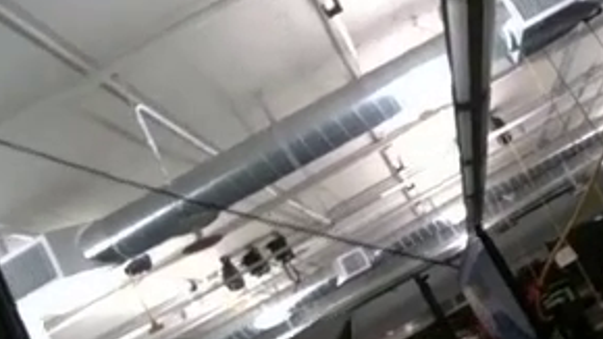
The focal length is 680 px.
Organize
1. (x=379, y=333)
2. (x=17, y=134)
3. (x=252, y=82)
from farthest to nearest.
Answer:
(x=379, y=333)
(x=252, y=82)
(x=17, y=134)

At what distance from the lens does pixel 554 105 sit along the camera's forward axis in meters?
5.257

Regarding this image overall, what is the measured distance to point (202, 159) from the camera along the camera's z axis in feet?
14.186

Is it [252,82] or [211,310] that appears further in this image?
[211,310]

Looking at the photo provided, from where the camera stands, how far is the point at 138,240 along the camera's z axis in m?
3.903

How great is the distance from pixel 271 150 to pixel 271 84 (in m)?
0.398

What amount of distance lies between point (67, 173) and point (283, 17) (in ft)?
4.580

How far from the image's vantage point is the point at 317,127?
373.4 centimetres

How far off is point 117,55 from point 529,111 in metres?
3.375

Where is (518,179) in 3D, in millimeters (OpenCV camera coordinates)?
(1795, 75, 5411)

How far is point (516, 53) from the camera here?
3.725m

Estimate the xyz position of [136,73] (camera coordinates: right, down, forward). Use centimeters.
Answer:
(-73.8, -43.4, 340.7)

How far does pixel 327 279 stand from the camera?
5.552 meters

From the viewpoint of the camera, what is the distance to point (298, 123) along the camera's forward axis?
3760 mm

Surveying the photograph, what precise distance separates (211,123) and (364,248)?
6.520 feet

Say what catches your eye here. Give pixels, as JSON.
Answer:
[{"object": "ceiling", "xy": [329, 177]}]

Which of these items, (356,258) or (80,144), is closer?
(80,144)

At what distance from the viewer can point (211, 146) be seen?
13.909 feet
